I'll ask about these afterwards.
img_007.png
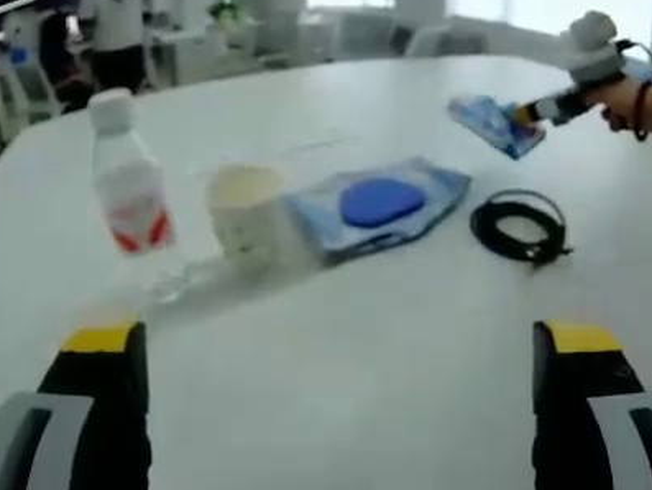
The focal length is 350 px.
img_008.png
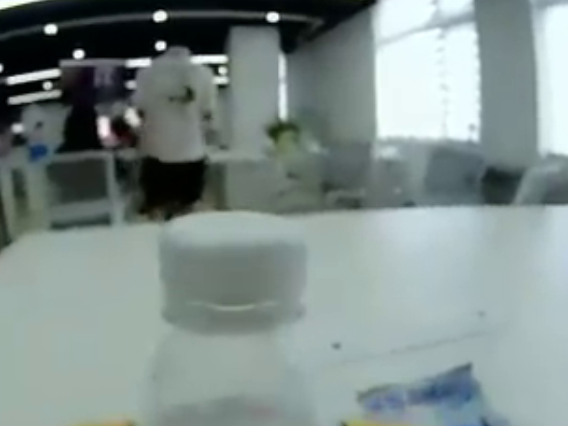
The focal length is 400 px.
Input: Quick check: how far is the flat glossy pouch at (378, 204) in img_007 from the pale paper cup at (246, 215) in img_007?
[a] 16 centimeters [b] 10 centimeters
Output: a
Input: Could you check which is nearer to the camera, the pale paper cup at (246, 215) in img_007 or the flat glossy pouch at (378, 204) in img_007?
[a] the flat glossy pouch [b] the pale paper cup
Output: b
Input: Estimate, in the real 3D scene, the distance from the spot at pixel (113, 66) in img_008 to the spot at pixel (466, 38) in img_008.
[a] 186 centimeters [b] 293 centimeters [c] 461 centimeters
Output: b
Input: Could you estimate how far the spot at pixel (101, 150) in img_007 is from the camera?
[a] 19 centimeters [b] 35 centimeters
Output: a
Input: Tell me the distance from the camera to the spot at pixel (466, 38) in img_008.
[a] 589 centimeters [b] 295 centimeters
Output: b
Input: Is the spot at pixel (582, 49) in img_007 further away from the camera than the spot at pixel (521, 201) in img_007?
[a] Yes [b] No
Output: b
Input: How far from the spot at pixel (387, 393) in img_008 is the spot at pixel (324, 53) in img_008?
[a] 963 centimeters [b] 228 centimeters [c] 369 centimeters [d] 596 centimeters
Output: d
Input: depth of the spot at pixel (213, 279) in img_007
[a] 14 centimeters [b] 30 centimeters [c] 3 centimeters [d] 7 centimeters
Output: b
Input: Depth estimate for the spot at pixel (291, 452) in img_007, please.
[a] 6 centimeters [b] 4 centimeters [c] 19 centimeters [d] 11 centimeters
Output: c
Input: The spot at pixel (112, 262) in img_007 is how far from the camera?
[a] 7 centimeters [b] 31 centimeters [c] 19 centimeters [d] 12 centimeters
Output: b
